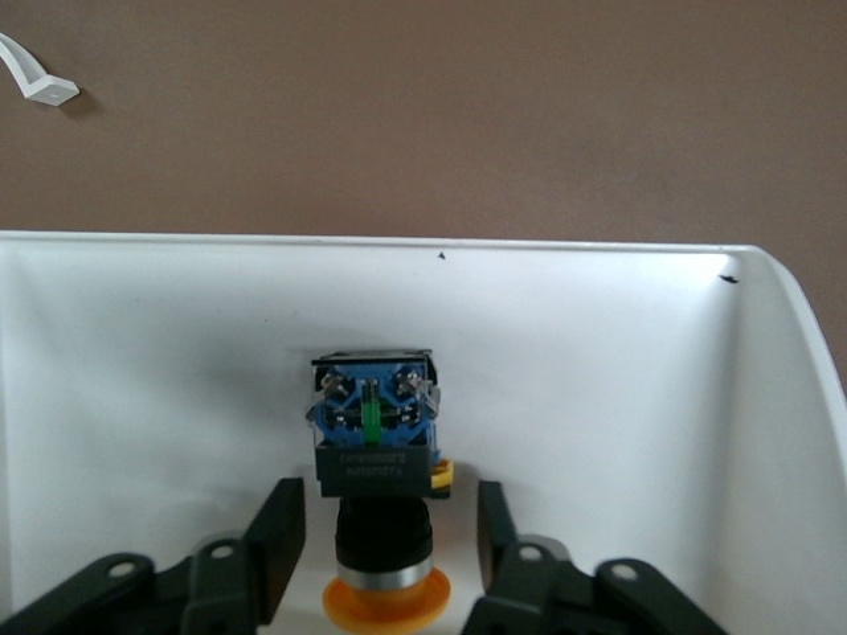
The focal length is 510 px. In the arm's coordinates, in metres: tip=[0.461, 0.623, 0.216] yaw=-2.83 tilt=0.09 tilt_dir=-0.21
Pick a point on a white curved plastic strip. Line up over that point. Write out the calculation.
White curved plastic strip: at (40, 86)
Spot straight below the gripper: (393, 505)
Offset right in the image ≈ -0.284 m
Offset up in the image ≈ 0.218 m
Image right, in the arm's axes = (cos(yaw), sin(yaw)) = (cos(-2.83), sin(-2.83)) = (-0.952, -0.307)
Image up, in the arm's axes = (-sin(yaw), cos(yaw)) = (0.307, -0.952)
Move = offset right × image right + offset up × image up = -0.284 × (-0.952, -0.307) + 0.218 × (0.307, -0.952) = (0.337, -0.120) m
Goal = tip + move = (0.461, 0.623) + (0.337, -0.120) = (0.798, 0.503) m
Length of the move = √(0.337² + (-0.120)²) = 0.358 m
Lined up before moving (within 0.02 m)? 0.358 ≥ 0.02, so no
